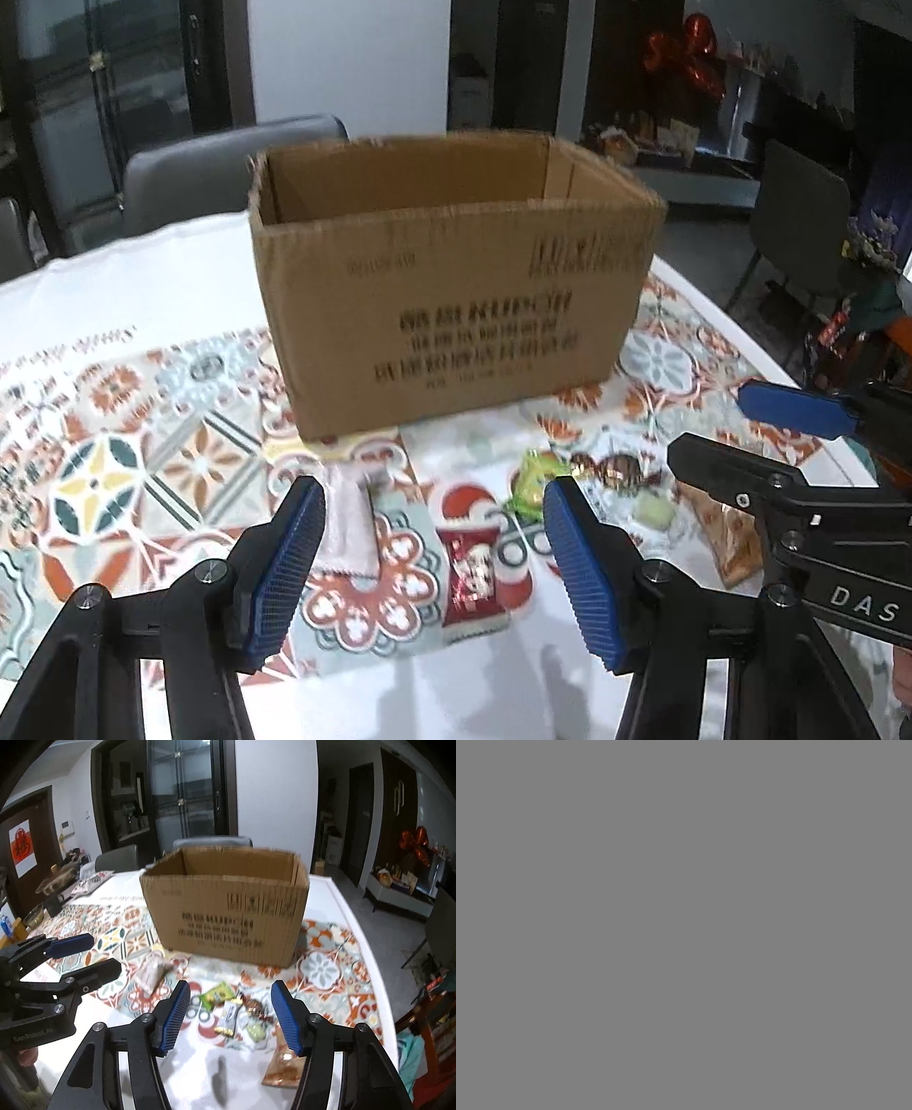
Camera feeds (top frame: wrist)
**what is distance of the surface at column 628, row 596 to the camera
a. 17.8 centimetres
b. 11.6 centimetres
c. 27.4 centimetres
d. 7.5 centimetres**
d.

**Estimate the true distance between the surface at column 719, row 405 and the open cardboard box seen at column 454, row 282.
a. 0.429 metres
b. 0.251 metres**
b.

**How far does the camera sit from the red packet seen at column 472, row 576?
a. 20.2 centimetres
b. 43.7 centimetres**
a.

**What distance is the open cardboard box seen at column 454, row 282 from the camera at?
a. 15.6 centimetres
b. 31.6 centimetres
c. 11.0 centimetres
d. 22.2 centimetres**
d.

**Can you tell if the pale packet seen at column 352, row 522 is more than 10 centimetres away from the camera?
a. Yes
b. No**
a.

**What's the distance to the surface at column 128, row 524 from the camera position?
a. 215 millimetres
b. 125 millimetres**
a.

